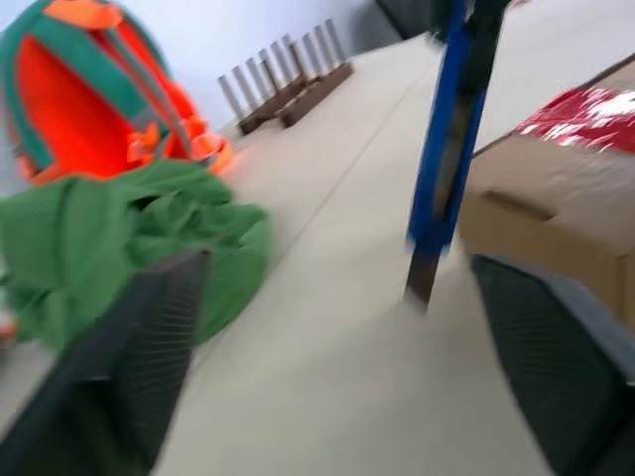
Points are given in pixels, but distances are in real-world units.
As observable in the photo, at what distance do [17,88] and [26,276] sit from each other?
0.823ft

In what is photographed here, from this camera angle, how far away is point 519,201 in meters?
0.16

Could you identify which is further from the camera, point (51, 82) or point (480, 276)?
point (51, 82)

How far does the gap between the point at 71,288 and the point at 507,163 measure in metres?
0.31

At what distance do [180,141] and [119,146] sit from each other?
0.07 m

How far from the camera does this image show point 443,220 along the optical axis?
0.452 ft

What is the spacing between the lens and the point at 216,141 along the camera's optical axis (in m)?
0.58

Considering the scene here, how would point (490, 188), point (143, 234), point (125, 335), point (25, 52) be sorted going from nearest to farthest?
1. point (125, 335)
2. point (490, 188)
3. point (143, 234)
4. point (25, 52)

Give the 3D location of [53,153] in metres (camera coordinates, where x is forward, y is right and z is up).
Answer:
(0.463, -0.317, 0.104)

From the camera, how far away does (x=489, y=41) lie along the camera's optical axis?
0.404ft

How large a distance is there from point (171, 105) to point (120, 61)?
7.4cm

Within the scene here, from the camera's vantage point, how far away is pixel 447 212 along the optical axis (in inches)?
5.38

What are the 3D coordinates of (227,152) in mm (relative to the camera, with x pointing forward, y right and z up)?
(612, -141, 137)

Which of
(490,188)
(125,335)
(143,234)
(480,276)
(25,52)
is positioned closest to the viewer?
(125,335)

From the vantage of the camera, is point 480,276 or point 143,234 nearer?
point 480,276

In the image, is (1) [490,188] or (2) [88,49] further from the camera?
(2) [88,49]

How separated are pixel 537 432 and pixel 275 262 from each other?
0.915 feet

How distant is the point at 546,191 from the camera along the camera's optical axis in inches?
6.18

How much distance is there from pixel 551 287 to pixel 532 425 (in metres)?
0.03

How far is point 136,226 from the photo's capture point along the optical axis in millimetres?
279

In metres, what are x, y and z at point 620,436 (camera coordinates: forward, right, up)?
(0.060, 0.047, -0.031)

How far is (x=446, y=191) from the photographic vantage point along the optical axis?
135 millimetres

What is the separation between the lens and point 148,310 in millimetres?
66
